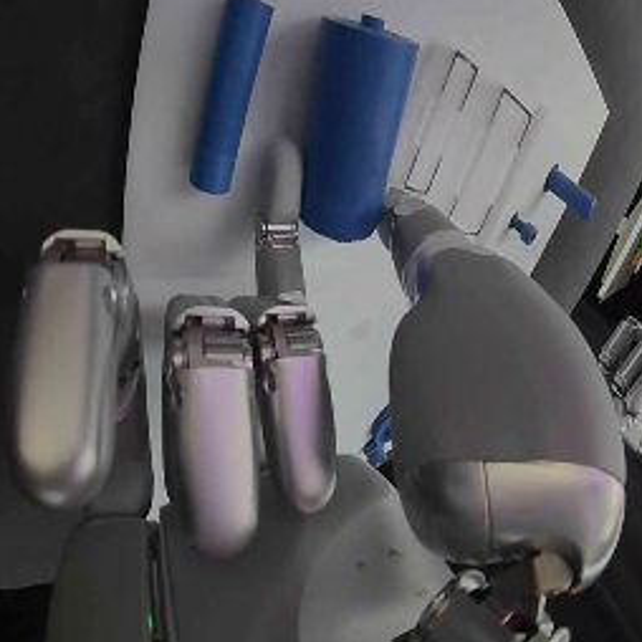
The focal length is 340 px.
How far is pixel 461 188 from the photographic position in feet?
0.59

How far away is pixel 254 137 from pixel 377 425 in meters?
0.25

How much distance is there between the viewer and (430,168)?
0.16 meters

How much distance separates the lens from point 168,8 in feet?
0.24

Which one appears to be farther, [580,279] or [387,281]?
[580,279]

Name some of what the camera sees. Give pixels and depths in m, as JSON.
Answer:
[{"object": "thick cylinder", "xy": [352, 120], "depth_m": 0.100}]

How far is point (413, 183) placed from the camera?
153 millimetres

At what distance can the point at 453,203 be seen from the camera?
0.18 m

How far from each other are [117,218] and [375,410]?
247mm

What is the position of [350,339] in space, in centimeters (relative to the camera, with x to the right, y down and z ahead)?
(1.9, 1.0, 21.5)

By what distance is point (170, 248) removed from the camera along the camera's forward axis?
0.12m

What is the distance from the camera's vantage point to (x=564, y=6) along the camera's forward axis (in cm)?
14.1

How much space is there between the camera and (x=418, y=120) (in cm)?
13.8

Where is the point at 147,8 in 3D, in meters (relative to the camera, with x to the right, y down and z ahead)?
(-0.053, -0.072, 0.075)

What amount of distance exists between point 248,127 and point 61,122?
6.4 cm

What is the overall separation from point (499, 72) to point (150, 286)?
7.61 inches

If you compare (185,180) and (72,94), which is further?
(185,180)

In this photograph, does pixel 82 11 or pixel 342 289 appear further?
pixel 342 289
